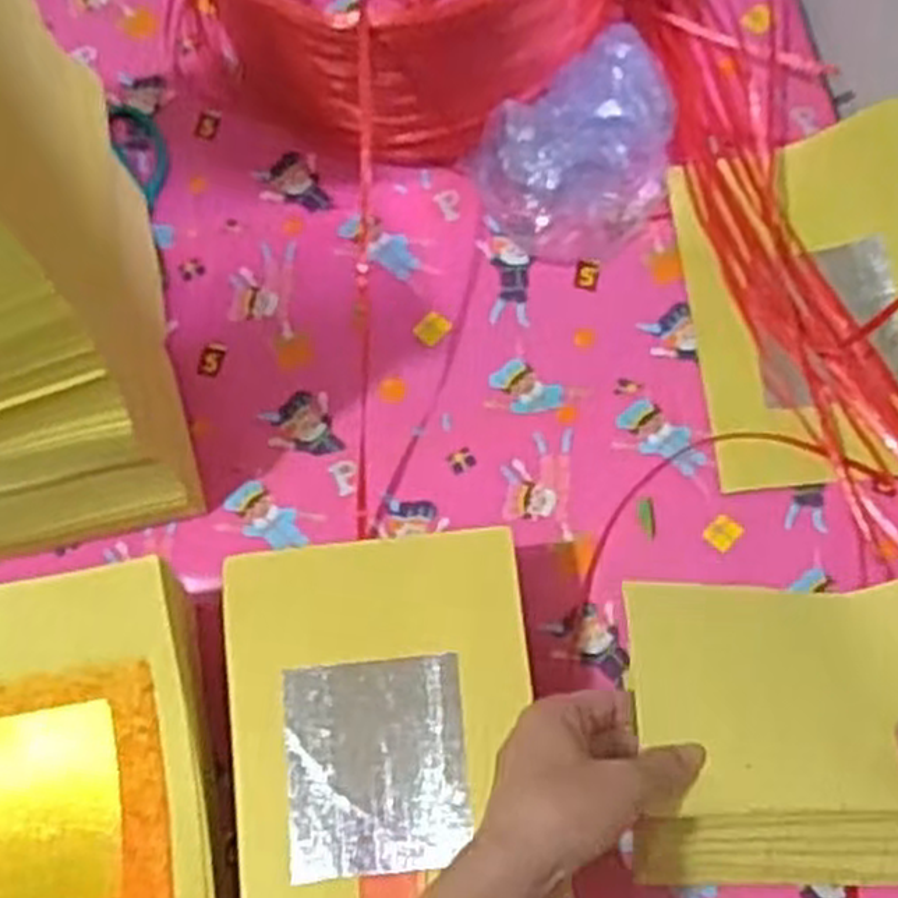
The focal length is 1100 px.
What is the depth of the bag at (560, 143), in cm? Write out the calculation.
Endpoints: (489, 228), (671, 93)
Actual span ≈ 14.6 cm
Apparent span = √((671 - 489)² + (228 - 93)²) = 227 px
Distance from the camera = focal length · actual span / apparent span = 1100 · 14.6 / 227 = 70.7 cm
